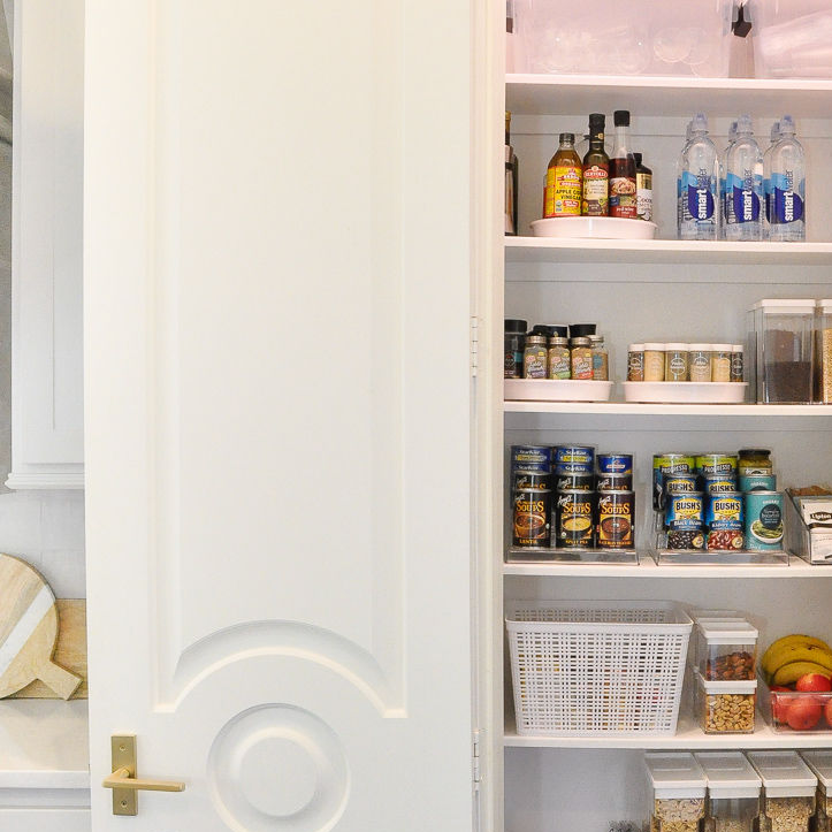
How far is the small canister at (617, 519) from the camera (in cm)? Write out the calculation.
Endpoints: (615, 490), (615, 549)
Physical span: about 11.7 cm
Span in pixels = 549 - 490 = 59 px
Focal length: about 1200 px
Distance from the camera = focal length * physical span / span in pixels = 1200 * 11.7 / 59 = 238.0 cm
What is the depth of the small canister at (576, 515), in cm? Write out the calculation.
Endpoints: (574, 487), (574, 550)
Physical span: about 12.2 cm
Span in pixels = 550 - 487 = 63 px
Distance from the camera = focal length * physical span / span in pixels = 1200 * 12.2 / 63 = 232.4 cm
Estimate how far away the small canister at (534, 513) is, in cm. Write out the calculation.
Endpoints: (531, 486), (531, 548)
Physical span: about 12.3 cm
Span in pixels = 548 - 486 = 62 px
Distance from the camera = focal length * physical span / span in pixels = 1200 * 12.3 / 62 = 238.1 cm
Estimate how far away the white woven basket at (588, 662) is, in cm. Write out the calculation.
Endpoints: (510, 669), (685, 669)
Physical span: about 33.8 cm
Span in pixels = 685 - 510 = 175 px
Distance from the camera = focal length * physical span / span in pixels = 1200 * 33.8 / 175 = 231.8 cm
